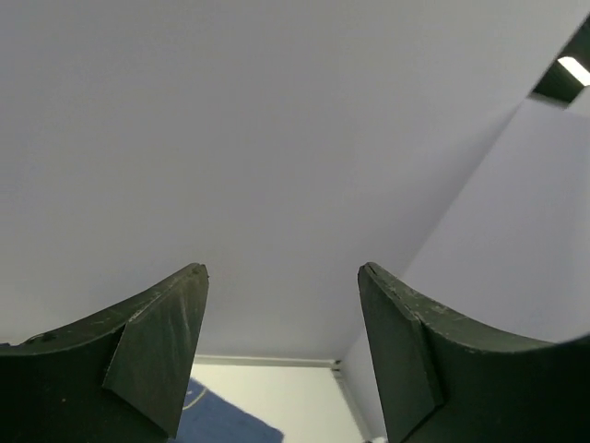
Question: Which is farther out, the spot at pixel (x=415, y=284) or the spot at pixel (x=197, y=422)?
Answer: the spot at pixel (x=415, y=284)

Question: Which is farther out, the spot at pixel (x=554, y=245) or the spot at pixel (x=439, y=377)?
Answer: the spot at pixel (x=554, y=245)

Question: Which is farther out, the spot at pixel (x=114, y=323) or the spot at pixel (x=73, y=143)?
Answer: the spot at pixel (x=73, y=143)

